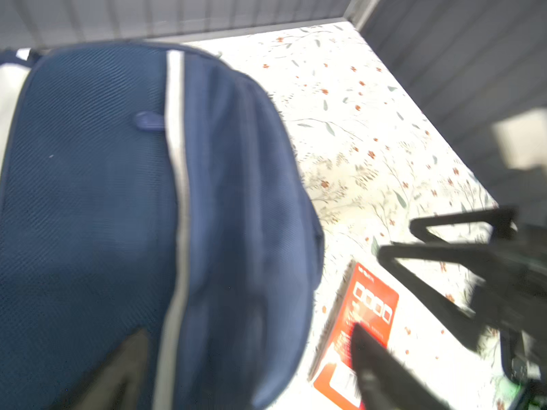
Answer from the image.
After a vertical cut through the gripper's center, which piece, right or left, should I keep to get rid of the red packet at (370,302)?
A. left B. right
A. left
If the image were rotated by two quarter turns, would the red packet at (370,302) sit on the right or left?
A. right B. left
B. left
